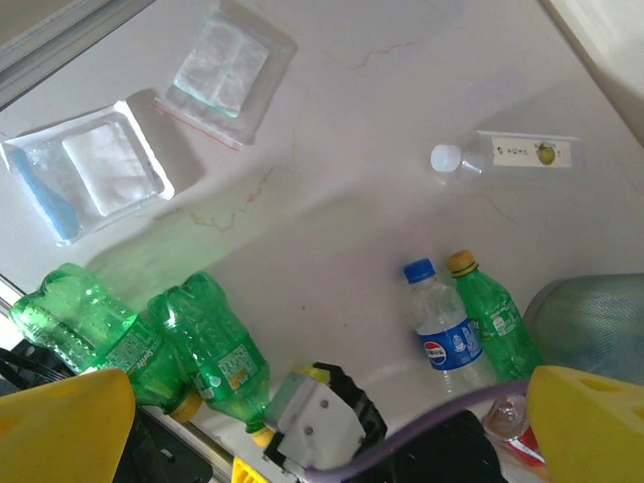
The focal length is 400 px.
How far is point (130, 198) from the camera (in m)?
0.355
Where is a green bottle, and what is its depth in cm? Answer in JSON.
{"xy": [501, 332], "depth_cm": 42.1}
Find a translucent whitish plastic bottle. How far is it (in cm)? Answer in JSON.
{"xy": [441, 322], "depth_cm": 40.4}
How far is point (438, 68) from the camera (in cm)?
49.5
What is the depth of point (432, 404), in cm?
44.7
